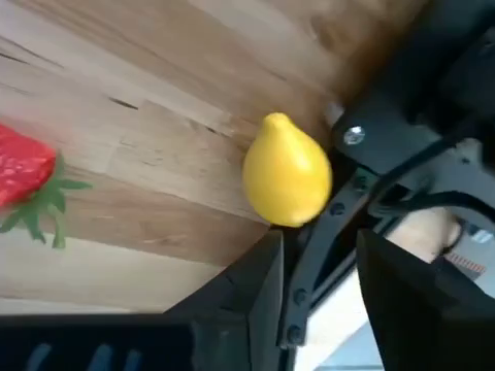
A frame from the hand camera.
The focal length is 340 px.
[request] Pushing the yellow lemon @ <287, 182> over toward the red strawberry @ <3, 166>: right or left, camera view?
(a) left
(b) right
[reply] (a)
[request] To push the yellow lemon @ <287, 182> closer to the red strawberry @ <3, 166>, which way in the camera image should the gripper shove it, left or right?
(a) left
(b) right
[reply] (a)
